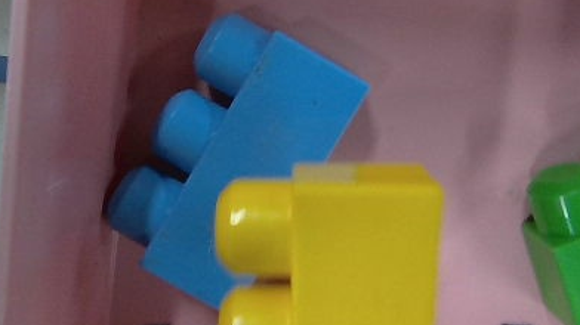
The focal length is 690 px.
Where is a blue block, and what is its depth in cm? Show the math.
Pixel: (295, 105)
Opposite edges: (159, 275), (299, 43)
Apparent size = sqrt((299 - 159)**2 + (275 - 43)**2) = 271 px
True size ~ 9.5 cm
Distance = focal length * true size / apparent size = 690 * 9.5 / 271 = 24.2 cm
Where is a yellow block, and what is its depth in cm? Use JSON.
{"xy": [338, 238], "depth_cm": 16.7}
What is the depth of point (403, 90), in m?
0.27
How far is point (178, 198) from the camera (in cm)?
24.1
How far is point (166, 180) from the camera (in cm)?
25.2
